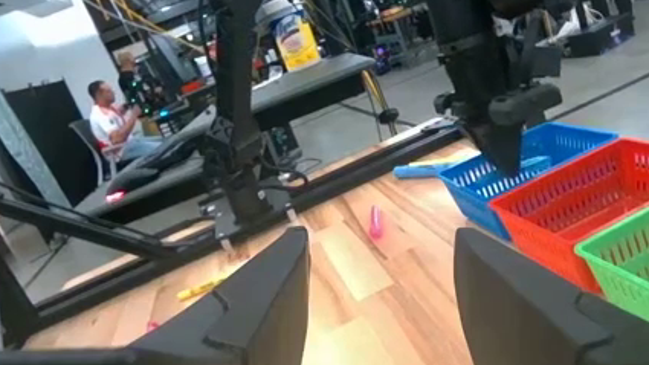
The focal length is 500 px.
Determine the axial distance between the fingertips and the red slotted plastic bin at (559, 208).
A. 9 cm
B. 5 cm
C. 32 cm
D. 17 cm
C
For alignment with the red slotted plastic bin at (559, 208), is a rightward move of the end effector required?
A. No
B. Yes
B
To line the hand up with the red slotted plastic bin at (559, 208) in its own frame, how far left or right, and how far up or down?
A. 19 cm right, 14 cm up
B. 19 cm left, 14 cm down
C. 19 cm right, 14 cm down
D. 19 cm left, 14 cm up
C
